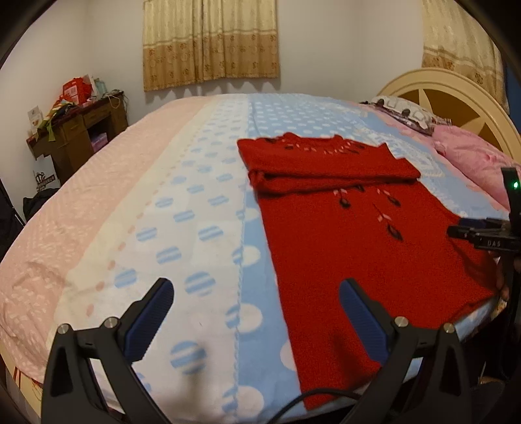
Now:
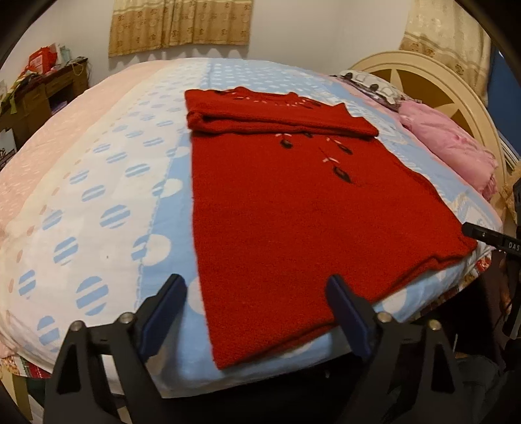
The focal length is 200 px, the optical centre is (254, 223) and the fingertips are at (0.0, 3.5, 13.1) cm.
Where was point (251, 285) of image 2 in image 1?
[331, 347]
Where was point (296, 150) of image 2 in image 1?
[353, 209]
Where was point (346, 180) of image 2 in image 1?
[399, 239]
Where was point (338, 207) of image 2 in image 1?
[394, 270]
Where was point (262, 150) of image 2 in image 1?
[324, 212]
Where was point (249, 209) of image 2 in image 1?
[323, 279]
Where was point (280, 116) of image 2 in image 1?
[334, 171]
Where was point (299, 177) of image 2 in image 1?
[361, 242]
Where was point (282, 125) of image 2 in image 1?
[337, 180]
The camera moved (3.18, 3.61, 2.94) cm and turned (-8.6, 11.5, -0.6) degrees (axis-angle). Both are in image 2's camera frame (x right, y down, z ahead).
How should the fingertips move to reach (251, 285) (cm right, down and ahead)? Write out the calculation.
In image 1: (331, 347)
Lens distortion: too large to triangulate
Estimated depth ≈ 10.9 cm
Right of the camera = (x − centre x) × depth ÷ focal length = (251 − 254) × 10.9 ÷ 200 = -0.2 cm
Down from the camera = (y − centre y) × depth ÷ focal length = (285 − 223) × 10.9 ÷ 200 = 3.4 cm
Offset = (right, down, depth) − fingertips = (-0.2, 3.4, 10.9) − (0.0, 3.5, 13.1) = (-0.2, -0.1, -2.2) cm
Between the fingers? yes
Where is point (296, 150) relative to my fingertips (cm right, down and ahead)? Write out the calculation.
In image 1: (353, 209)
Lens distortion: too large to triangulate
Estimated depth ≈ 23.8 cm
Right of the camera ≈ 5.3 cm
Down from the camera ≈ -9.2 cm
Offset = (right, down, depth) − fingertips = (5.3, -9.2, 23.8) − (0.0, 3.5, 13.1) = (5.3, -12.7, 10.7) cm
Between the fingers? no
